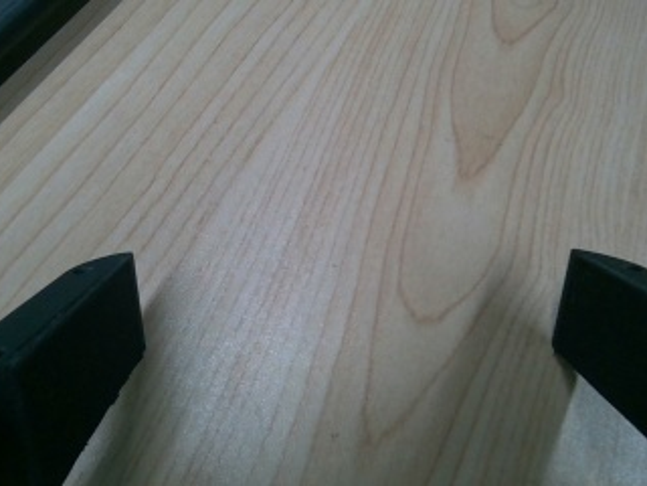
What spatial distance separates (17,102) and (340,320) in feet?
0.448

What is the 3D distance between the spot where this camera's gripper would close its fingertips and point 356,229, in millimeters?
24

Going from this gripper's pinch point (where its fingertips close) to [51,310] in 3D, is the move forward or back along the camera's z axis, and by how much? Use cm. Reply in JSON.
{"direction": "back", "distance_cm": 4.7}

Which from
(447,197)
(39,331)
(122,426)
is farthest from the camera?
(447,197)

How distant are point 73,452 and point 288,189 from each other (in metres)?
0.092

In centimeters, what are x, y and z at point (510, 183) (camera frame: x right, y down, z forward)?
(6.0, -1.9, 14.5)

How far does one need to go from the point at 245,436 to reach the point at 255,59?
0.426ft

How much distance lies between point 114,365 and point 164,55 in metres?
0.127

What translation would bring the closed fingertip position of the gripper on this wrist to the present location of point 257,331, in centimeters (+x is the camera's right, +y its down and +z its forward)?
(-2.2, 1.6, 0.6)

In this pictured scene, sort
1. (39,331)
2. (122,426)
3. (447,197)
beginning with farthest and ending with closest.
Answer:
(447,197), (122,426), (39,331)

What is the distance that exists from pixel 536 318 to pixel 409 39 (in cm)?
11.5

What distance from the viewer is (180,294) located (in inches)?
4.82

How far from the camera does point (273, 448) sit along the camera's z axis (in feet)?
0.351

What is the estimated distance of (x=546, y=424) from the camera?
0.369 feet

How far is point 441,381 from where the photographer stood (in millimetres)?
116

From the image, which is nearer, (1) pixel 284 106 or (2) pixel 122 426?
(2) pixel 122 426

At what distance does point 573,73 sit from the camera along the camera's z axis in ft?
0.551

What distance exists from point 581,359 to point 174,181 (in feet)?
0.390

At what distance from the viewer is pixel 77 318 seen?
0.069m

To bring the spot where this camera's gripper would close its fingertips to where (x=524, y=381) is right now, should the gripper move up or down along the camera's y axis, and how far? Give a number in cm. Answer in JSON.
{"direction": "down", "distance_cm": 2.9}

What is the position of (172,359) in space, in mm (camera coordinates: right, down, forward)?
(-40, 31, 115)

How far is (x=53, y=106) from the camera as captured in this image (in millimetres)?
149

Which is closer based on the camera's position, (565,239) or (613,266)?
(613,266)

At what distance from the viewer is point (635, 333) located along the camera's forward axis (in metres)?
0.078

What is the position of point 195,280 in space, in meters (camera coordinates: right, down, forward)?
(-0.037, 0.011, 0.125)

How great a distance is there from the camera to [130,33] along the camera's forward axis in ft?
0.549

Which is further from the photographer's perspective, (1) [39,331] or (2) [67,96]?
(2) [67,96]
